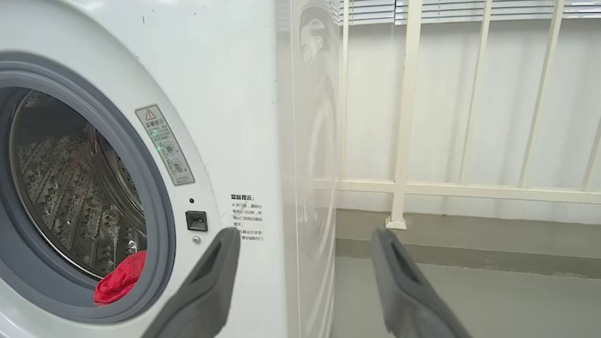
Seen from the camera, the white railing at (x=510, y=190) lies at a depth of 116.2cm.
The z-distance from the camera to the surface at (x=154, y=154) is 33.9cm.
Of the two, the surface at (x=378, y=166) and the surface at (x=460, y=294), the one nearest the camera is the surface at (x=460, y=294).
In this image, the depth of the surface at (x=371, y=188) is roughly 125.7cm.
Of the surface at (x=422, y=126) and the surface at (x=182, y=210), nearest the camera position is the surface at (x=182, y=210).
